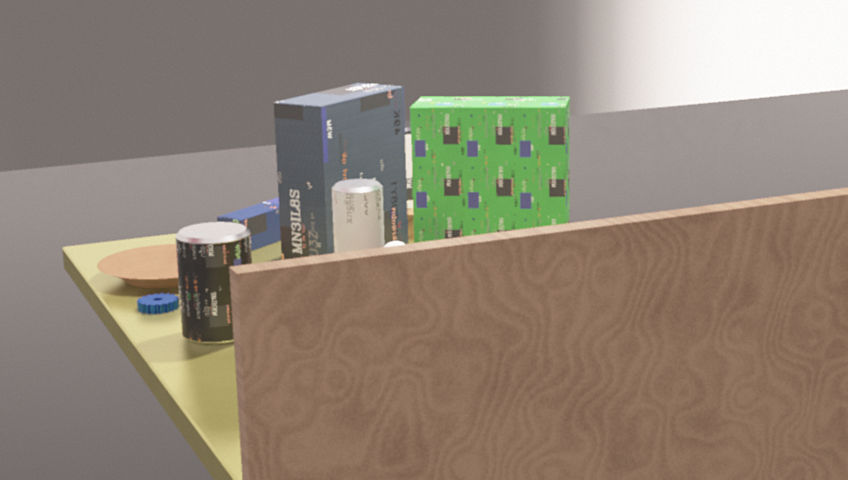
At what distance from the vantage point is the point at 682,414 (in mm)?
1203

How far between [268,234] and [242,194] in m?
3.71

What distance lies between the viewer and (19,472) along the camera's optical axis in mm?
3023

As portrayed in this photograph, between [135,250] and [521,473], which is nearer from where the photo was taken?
[521,473]

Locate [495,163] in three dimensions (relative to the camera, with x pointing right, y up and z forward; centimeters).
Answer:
(7.4, 7.9, 153.3)

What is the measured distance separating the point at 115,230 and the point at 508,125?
3.69 meters

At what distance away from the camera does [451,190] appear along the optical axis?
1547 mm

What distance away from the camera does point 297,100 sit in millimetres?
1680

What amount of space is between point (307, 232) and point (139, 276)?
20.6 centimetres

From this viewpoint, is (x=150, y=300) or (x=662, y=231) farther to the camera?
(x=150, y=300)

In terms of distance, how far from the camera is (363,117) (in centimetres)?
170.4

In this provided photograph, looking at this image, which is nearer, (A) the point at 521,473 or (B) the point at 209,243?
(A) the point at 521,473

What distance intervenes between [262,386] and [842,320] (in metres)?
0.50

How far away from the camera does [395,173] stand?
1.77 m

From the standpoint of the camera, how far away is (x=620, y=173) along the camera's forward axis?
5.72 metres

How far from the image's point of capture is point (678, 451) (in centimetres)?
121.0

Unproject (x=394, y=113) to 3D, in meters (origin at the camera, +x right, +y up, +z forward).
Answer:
(-0.035, 0.149, 1.755)
